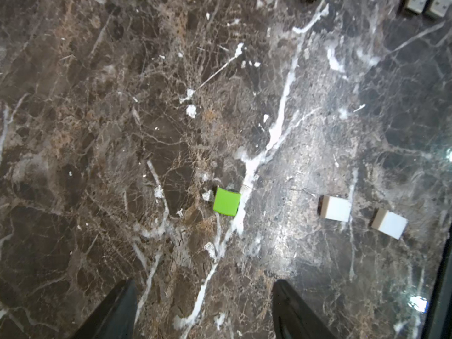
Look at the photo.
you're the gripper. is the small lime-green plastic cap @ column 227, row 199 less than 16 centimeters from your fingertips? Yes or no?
Yes.

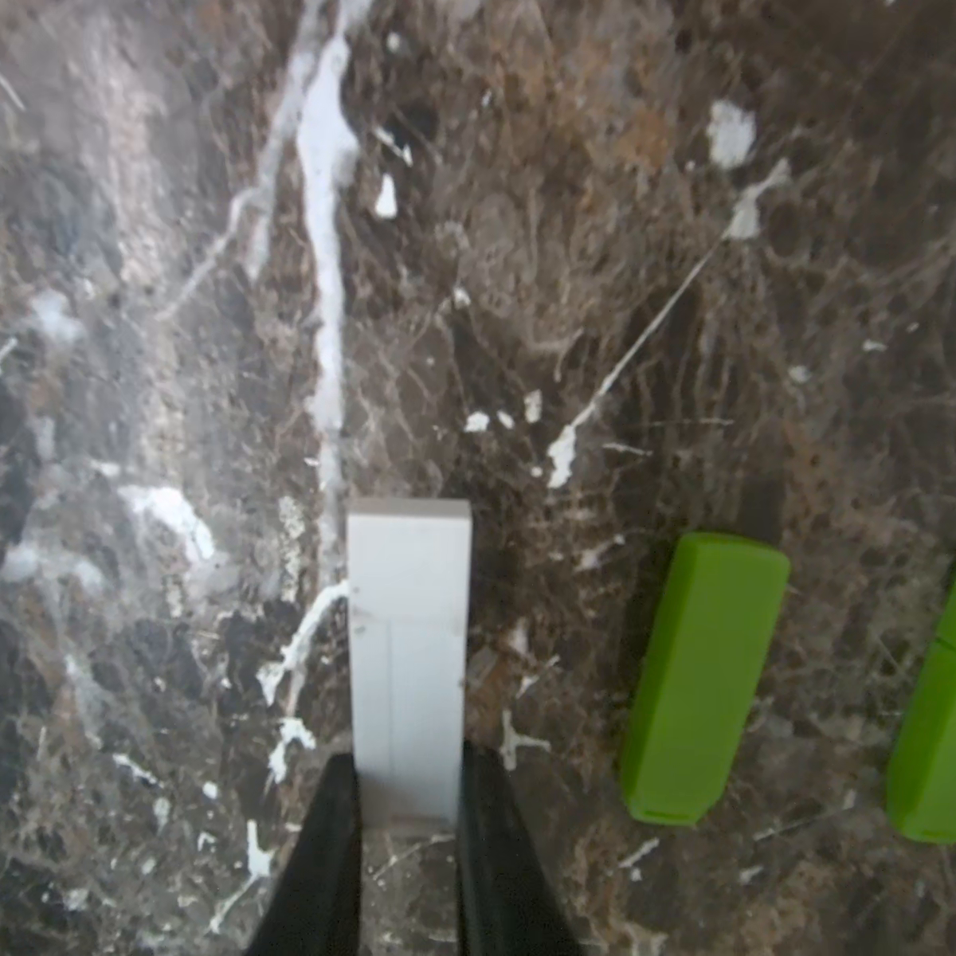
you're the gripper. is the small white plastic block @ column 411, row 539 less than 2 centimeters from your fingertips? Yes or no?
No.

